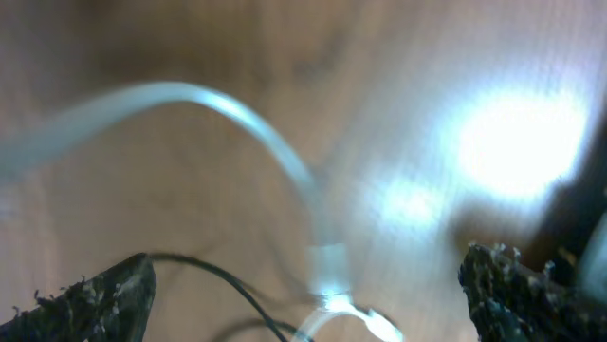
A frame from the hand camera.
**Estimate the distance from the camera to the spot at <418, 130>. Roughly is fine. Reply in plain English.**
The camera is separated from the spot at <418, 130> by 8 inches.

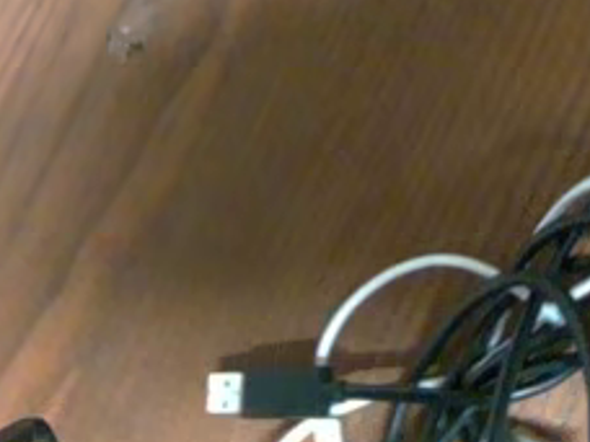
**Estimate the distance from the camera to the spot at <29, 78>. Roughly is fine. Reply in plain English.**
The camera is separated from the spot at <29, 78> by 13 inches.

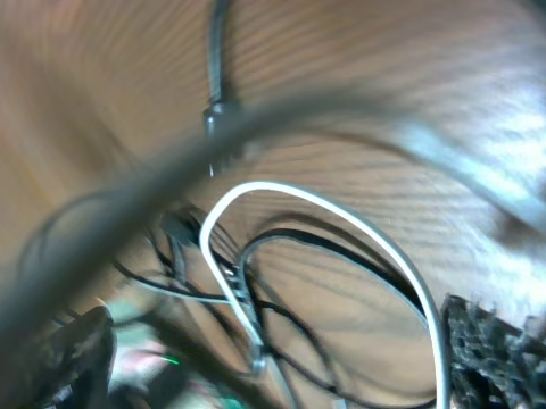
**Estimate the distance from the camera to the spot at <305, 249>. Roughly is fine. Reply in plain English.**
The camera is separated from the spot at <305, 249> by 7 inches.

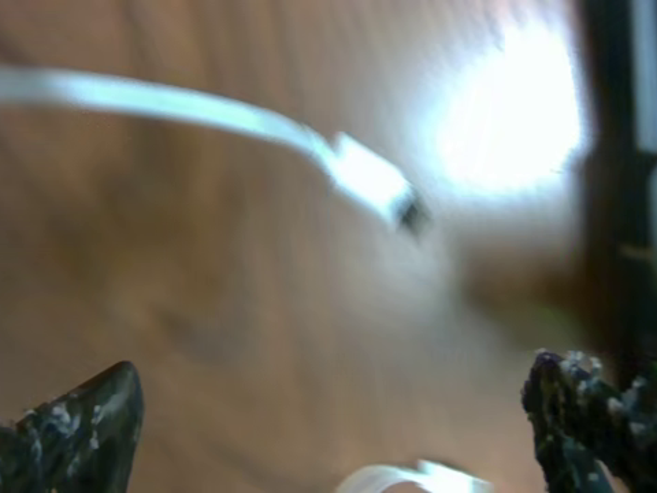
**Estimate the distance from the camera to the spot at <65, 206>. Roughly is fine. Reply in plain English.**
The camera is separated from the spot at <65, 206> by 7 inches.

